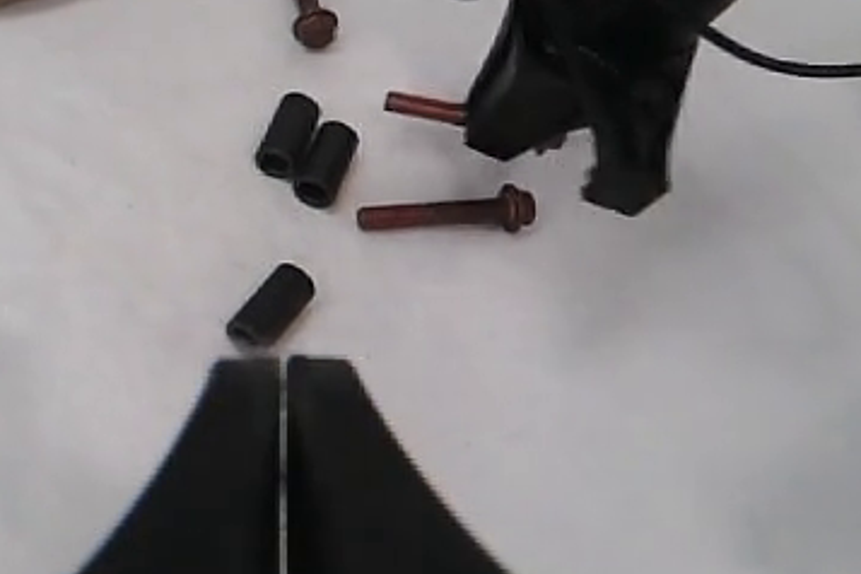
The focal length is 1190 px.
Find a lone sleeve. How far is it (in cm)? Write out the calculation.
Pixel: (268, 302)
Edges: (241, 345), (305, 270)
Size in the image = √((305 - 241)² + (345 - 270)²) = 99 px
Real size ≈ 3.7 cm
Depth = focal length × real size / size in the image = 1190 × 3.7 / 99 = 44.5 cm
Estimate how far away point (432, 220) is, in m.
0.486
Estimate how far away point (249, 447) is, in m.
0.096
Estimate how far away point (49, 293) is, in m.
0.431
